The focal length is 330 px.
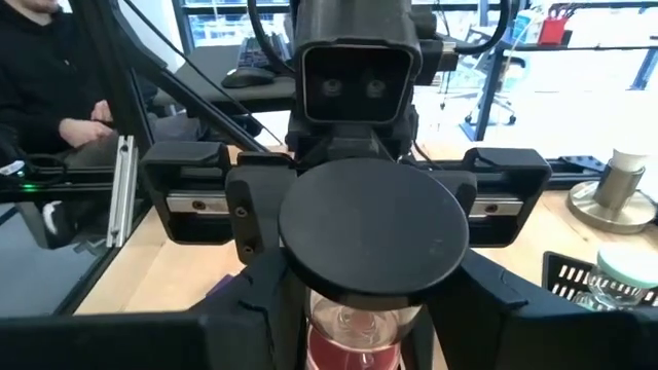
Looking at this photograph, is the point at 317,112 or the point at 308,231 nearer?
the point at 308,231

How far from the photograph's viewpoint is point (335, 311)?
8.2 centimetres

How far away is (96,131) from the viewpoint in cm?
102.7

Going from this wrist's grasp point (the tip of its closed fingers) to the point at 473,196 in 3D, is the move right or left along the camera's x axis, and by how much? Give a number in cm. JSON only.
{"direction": "right", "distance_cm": 4.6}

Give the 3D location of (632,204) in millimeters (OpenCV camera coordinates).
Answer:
(420, 28, 465)

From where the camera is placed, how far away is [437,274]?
69 mm

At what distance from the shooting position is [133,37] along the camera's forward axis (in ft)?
1.328

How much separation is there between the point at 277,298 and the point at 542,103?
3.816 m

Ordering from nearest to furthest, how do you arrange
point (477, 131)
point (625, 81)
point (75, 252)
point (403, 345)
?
point (403, 345) → point (75, 252) → point (477, 131) → point (625, 81)

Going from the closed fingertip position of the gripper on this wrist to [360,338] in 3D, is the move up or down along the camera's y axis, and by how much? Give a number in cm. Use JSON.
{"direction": "down", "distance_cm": 2.2}

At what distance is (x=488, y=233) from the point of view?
17.6cm

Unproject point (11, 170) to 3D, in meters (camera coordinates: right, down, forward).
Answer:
(-0.516, -0.022, 0.521)

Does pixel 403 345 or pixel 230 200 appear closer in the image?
pixel 403 345

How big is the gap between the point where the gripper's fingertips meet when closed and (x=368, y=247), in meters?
0.035

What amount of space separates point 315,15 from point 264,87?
0.703m

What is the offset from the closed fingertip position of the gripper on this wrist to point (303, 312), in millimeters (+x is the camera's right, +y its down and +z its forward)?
(-20, 17, -17)

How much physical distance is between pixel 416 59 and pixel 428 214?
0.077 metres

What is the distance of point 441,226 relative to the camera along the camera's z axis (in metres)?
0.079

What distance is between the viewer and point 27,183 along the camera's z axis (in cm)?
52.9

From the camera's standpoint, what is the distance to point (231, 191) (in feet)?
0.441

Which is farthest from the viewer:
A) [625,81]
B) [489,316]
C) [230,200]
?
[625,81]

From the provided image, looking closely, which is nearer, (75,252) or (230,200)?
(230,200)

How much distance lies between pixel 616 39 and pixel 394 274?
265.7cm

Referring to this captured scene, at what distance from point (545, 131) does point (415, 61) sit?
10.536ft

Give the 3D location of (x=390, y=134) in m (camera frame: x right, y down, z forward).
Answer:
(0.027, -0.025, 0.166)

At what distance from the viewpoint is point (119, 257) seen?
16.42 inches

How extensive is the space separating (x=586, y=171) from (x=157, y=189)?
2.132ft
